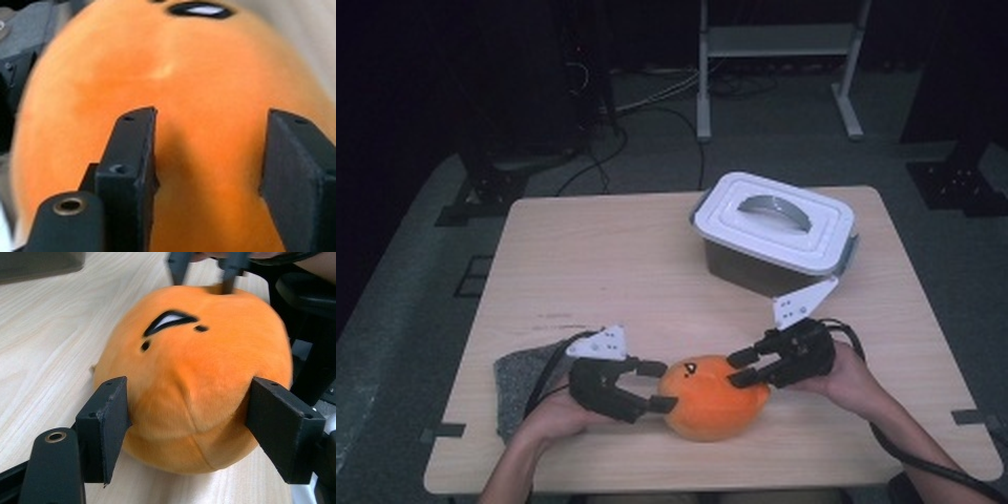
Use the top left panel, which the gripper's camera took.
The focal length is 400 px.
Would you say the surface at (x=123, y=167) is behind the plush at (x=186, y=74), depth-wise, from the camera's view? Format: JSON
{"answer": false}
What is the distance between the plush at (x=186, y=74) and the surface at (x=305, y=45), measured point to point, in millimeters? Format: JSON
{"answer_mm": 165}
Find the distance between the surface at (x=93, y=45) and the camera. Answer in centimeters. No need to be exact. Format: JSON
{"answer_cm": 14}
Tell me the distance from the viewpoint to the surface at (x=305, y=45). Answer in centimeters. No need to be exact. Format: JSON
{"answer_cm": 26}
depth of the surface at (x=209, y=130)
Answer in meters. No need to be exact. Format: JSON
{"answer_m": 0.10}
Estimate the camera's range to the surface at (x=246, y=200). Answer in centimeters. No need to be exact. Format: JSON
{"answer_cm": 10}
